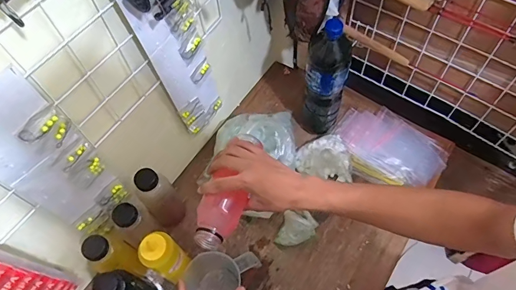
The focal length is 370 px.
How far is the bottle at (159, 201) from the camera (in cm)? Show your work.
Edge pixels: (138, 170), (179, 222)
Actual size: about 12.9 cm
Size in pixels = sqrt((179 - 138)^2 + (222 - 170)^2) = 66 px
Depth = focal length * actual size / size in pixels = 370 * 12.9 / 66 = 72.3 cm
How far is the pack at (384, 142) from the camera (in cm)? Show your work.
Edge pixels: (340, 120), (430, 181)
Actual size: about 25.2 cm
Size in pixels = sqrt((430 - 340)^2 + (181 - 120)^2) = 109 px
Depth = focal length * actual size / size in pixels = 370 * 25.2 / 109 = 85.5 cm
